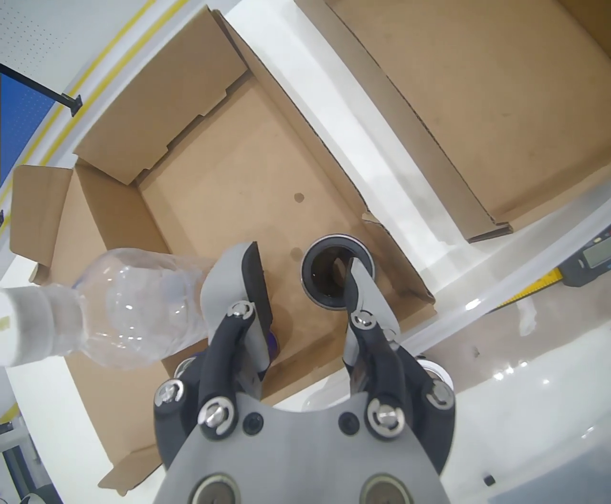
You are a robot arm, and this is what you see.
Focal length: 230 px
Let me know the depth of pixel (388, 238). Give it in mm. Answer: approximately 151 millimeters
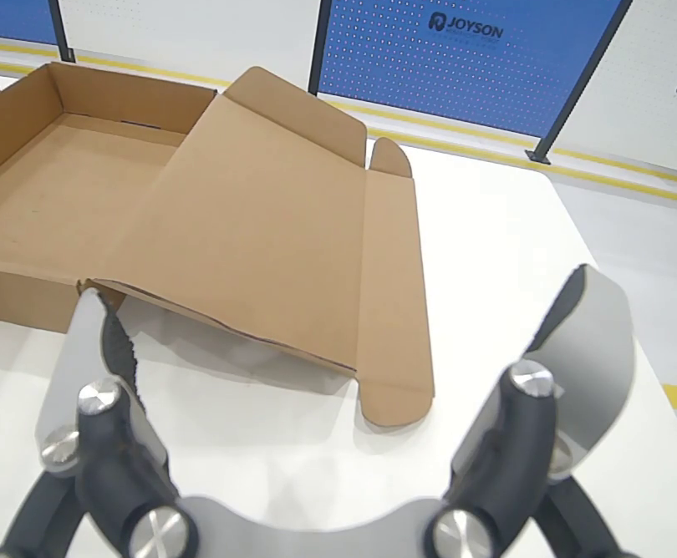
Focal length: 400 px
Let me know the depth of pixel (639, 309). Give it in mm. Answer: approximately 1669 millimeters
